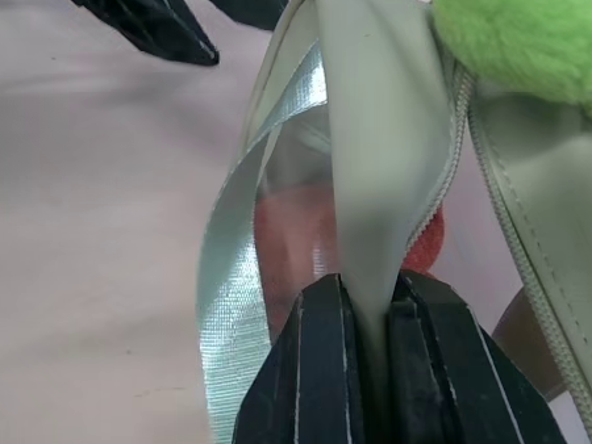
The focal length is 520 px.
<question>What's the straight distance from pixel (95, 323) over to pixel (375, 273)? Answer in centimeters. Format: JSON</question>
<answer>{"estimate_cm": 17.1}</answer>
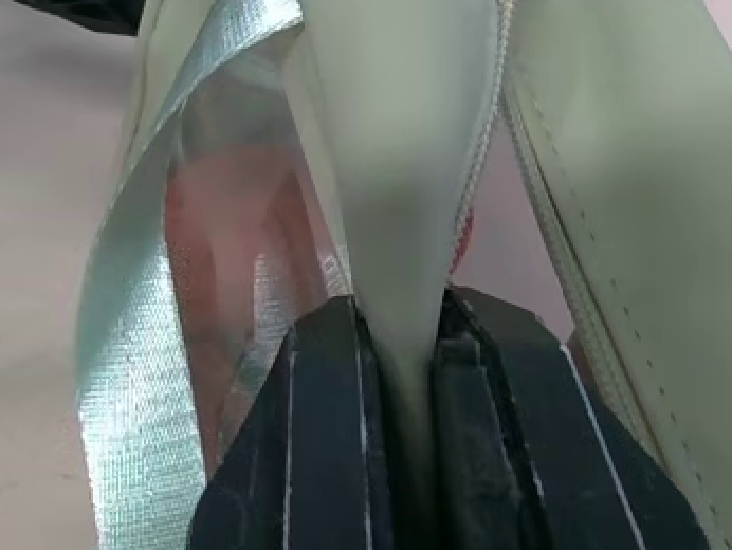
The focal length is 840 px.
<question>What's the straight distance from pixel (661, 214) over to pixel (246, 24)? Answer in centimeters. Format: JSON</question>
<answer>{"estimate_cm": 6.0}</answer>
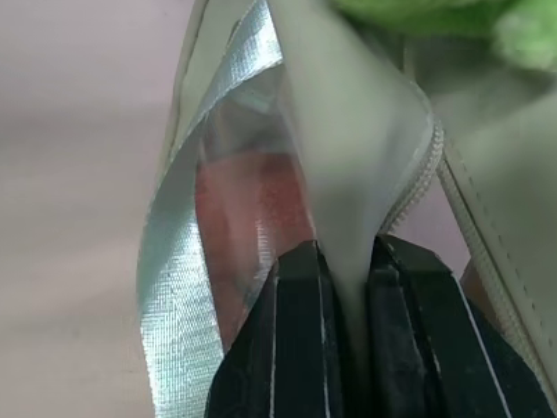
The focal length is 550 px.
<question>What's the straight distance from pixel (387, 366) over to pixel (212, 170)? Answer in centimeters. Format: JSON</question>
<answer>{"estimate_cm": 8.3}</answer>
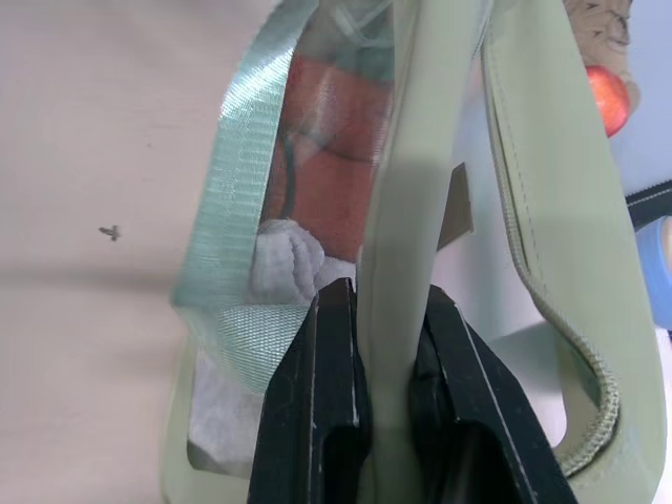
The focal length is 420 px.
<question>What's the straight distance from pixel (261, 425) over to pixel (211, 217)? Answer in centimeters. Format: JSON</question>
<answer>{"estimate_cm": 8.6}</answer>
